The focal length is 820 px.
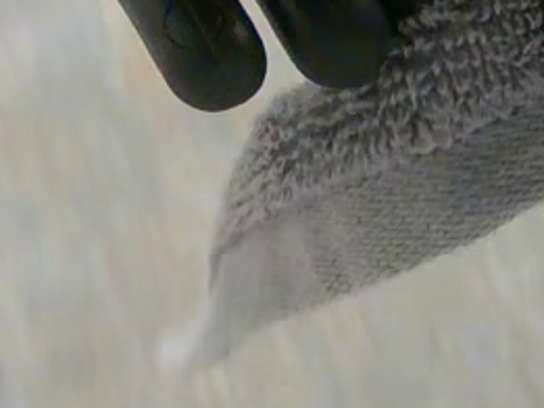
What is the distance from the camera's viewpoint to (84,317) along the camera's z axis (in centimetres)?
59.5

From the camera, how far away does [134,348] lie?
1.952 feet

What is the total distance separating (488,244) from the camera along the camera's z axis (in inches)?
23.38

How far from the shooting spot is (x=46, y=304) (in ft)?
1.953

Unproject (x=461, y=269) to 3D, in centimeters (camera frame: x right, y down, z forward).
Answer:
(13.8, 4.8, 59.4)

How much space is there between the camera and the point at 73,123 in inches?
23.45

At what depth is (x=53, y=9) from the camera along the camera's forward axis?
596 millimetres

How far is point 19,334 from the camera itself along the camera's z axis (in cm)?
59.5

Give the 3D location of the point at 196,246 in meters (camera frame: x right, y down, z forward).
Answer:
(-0.049, 0.028, 0.595)

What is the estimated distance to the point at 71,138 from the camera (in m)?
0.596

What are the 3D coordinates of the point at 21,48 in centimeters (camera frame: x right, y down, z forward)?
(-17.0, -10.9, 59.6)

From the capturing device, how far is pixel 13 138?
59.6cm
